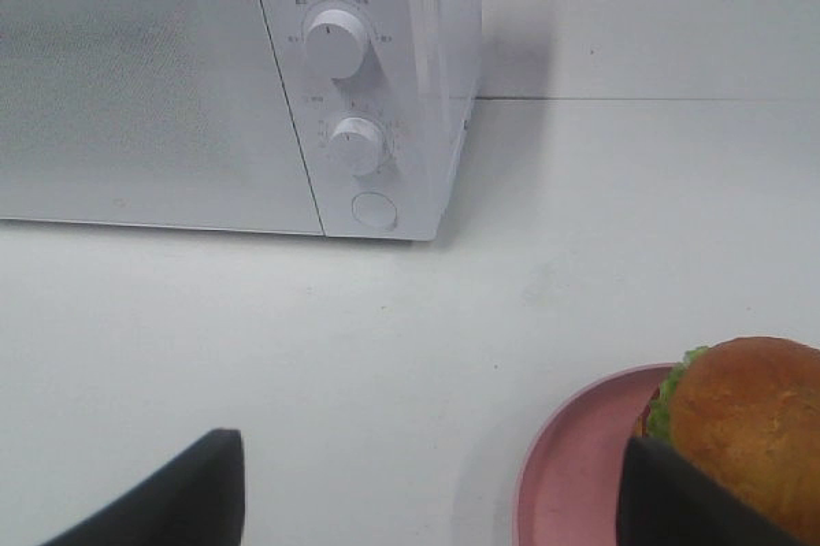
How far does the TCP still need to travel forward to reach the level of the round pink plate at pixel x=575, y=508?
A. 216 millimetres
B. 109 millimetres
A
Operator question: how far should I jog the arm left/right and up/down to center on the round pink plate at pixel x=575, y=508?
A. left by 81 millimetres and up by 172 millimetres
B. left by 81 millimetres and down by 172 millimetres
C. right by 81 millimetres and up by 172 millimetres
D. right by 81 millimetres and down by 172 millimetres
D
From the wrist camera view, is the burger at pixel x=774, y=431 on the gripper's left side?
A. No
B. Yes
A
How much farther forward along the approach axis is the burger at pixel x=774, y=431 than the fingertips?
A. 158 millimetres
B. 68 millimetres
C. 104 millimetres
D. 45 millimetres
A
